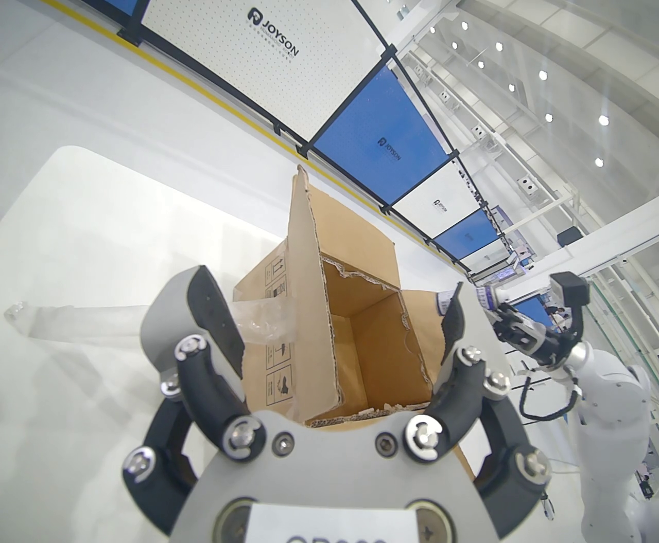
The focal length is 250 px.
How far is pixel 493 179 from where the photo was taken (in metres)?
5.80

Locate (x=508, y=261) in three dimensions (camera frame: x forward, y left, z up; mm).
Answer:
(5163, -3699, 216)

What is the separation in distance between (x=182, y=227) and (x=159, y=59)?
6.552ft

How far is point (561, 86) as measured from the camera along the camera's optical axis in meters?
4.97

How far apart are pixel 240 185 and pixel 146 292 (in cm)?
139.4

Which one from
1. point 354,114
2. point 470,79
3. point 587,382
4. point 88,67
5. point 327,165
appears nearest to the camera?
point 587,382

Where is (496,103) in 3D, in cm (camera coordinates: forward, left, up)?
(598.7, -412.1, 432.0)

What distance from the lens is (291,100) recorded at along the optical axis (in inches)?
79.82

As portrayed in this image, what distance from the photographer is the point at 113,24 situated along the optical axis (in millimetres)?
1333

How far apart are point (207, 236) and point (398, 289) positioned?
0.39m

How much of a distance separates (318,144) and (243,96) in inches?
30.43

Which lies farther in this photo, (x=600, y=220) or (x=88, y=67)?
(x=600, y=220)

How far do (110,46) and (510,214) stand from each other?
276.74 inches

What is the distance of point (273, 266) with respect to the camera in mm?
339

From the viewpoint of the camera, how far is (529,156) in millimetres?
5840

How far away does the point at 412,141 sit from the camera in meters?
2.56

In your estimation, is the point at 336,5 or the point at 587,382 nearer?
the point at 587,382

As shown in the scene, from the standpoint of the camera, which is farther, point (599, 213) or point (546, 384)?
point (599, 213)

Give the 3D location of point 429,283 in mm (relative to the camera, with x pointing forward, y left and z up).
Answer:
(3253, -1243, -159)

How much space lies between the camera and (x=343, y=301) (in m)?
0.52

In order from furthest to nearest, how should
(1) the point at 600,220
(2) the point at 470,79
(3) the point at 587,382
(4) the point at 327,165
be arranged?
1. (2) the point at 470,79
2. (1) the point at 600,220
3. (4) the point at 327,165
4. (3) the point at 587,382

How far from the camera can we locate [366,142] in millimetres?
2498

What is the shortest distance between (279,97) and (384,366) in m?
2.29
